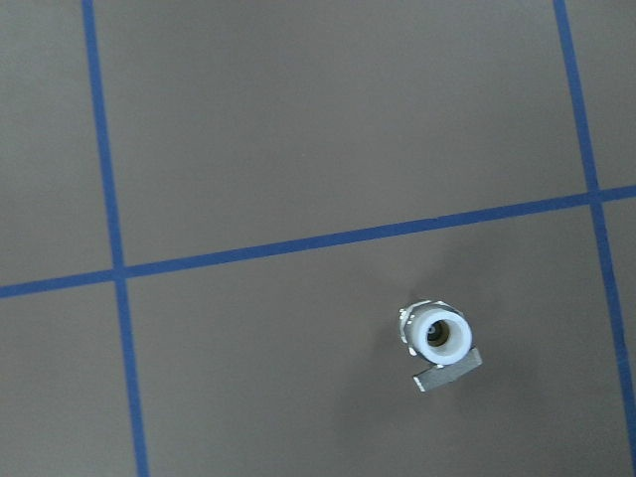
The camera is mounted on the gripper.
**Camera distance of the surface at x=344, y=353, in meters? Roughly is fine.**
0.40m.

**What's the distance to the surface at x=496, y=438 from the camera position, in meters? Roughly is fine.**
0.39m.

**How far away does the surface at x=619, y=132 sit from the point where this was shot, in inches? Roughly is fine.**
16in.

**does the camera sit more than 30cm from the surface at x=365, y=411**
Yes.

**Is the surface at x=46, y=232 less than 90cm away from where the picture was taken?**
Yes.

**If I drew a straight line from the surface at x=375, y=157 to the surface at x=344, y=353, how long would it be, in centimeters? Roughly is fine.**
17cm.

